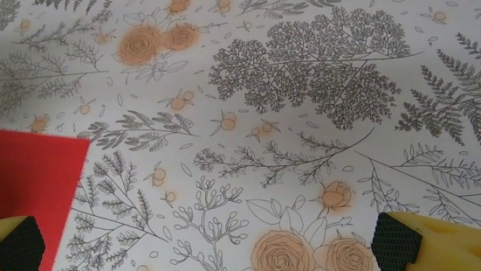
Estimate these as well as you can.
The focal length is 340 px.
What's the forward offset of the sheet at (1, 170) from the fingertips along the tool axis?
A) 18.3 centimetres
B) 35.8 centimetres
A
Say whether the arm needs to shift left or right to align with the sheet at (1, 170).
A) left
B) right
A
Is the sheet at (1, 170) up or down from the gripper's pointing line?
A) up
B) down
B
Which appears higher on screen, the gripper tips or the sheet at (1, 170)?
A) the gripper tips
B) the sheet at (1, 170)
B
